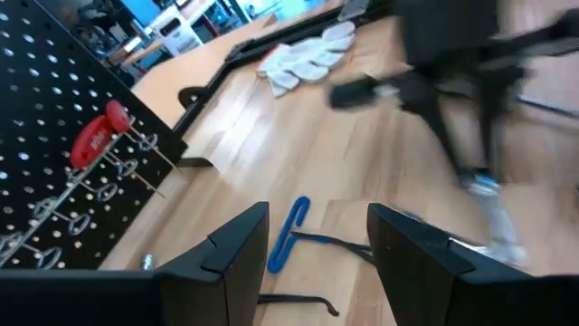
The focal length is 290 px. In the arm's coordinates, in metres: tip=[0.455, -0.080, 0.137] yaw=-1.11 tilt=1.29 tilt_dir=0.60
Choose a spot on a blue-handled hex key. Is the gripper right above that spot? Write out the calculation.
Blue-handled hex key: at (289, 230)
Going straight down, the gripper lands: below the picture
Error right in the picture ≈ -0.072 m
Error up in the picture ≈ 0.107 m
Picture right, in the arm's axes = (cos(yaw), sin(yaw)) = (cos(-1.11), sin(-1.11)) = (0.445, -0.896)
Picture up, in the arm's axes = (-sin(yaw), cos(yaw)) = (0.896, 0.445)
Move = error right × picture right + error up × picture up = -0.072 × (0.445, -0.896) + 0.107 × (0.896, 0.445) = (0.064, 0.112) m
New position = tip + move = (0.455, -0.080) + (0.064, 0.112) = (0.519, 0.032) m
Length of the move = √(0.064² + 0.112²) = 0.129 m
Lined up (within 0.02 m)? 0.129 ≥ 0.02, so no
